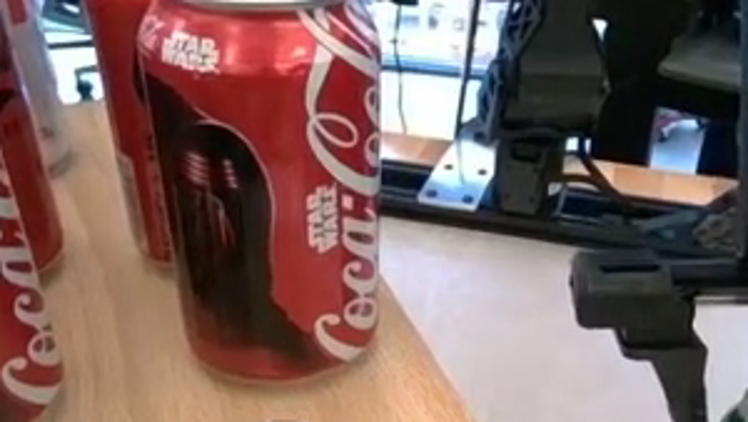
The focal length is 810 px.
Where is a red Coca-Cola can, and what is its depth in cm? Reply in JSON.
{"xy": [260, 41], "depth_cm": 19.8}
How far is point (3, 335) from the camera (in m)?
0.216
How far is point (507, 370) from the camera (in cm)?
51.7
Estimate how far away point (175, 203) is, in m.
0.227
